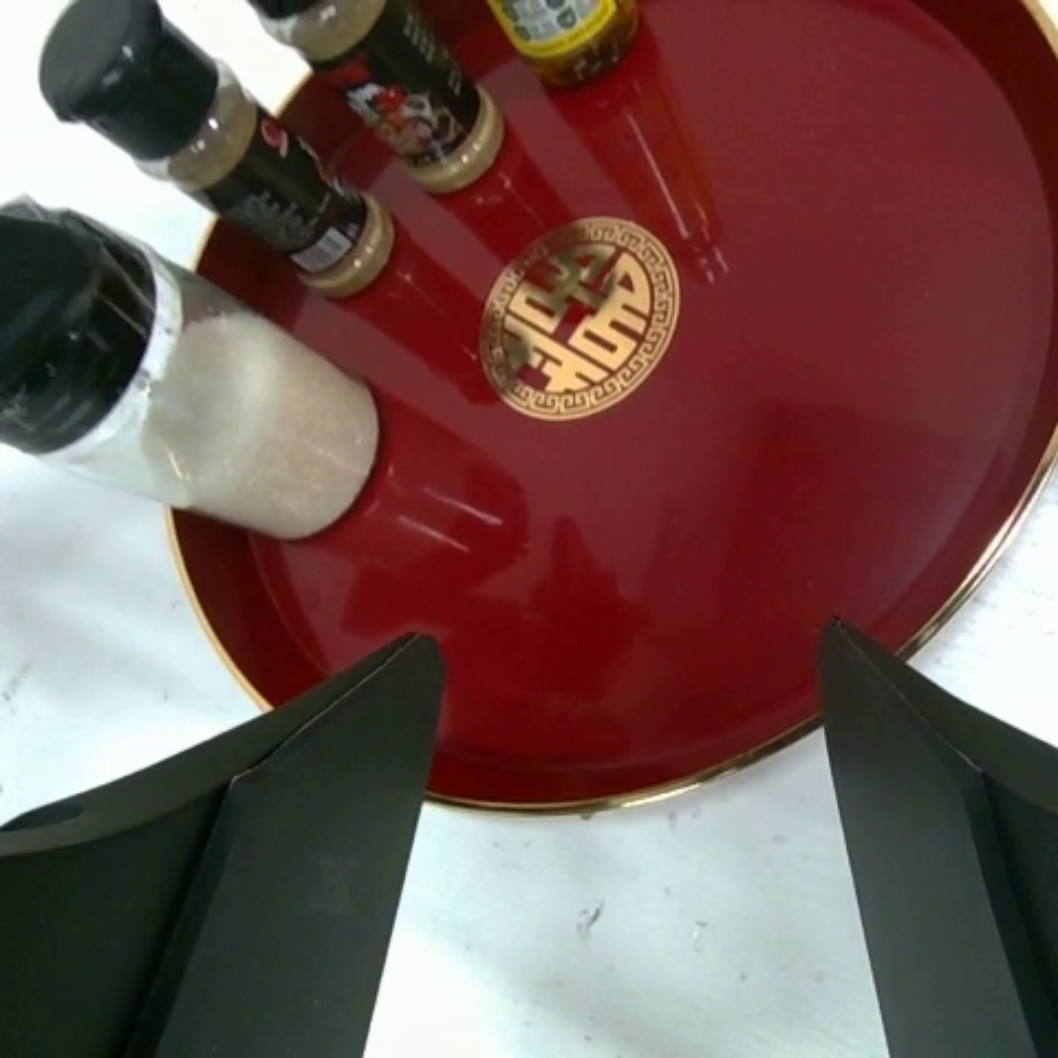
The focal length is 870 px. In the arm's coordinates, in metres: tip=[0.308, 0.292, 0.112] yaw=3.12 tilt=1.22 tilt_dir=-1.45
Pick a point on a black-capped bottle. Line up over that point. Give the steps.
Black-capped bottle: pixel (120, 71)
Spot straight below the gripper: (757, 708)
Offset right in the image ≈ -0.130 m
Offset up in the image ≈ 0.156 m
Image right, in the arm's axes = (cos(yaw), sin(yaw)) = (cos(3.12), sin(3.12)) = (-1.000, 0.022)
Image up, in the arm's axes = (-sin(yaw), cos(yaw)) = (-0.022, -1.000)
Move = offset right × image right + offset up × image up = -0.130 × (-1.000, 0.022) + 0.156 × (-0.022, -1.000) = (0.127, -0.159) m
Goal = tip + move = (0.308, 0.292) + (0.127, -0.159) = (0.435, 0.133) m
Distance to move = √(0.127² + (-0.159)²) = 0.203 m
Already lined up (within 0.02 m)? 0.203 ≥ 0.02, so no
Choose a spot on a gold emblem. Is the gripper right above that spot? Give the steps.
Gold emblem: pixel (580, 309)
Spot straight below the gripper: (757, 708)
Offset right in the image ≈ -0.050 m
Offset up in the image ≈ 0.128 m
Image right, in the arm's axes = (cos(yaw), sin(yaw)) = (cos(3.12), sin(3.12)) = (-1.000, 0.022)
Image up, in the arm's axes = (-sin(yaw), cos(yaw)) = (-0.022, -1.000)
Move = offset right × image right + offset up × image up = -0.050 × (-1.000, 0.022) + 0.128 × (-0.022, -1.000) = (0.047, -0.129) m
Goal = tip + move = (0.308, 0.292) + (0.047, -0.129) = (0.355, 0.163) m
Distance to move = √(0.047² + (-0.129)²) = 0.137 m
Lined up (within 0.02 m)? 0.137 ≥ 0.02, so no
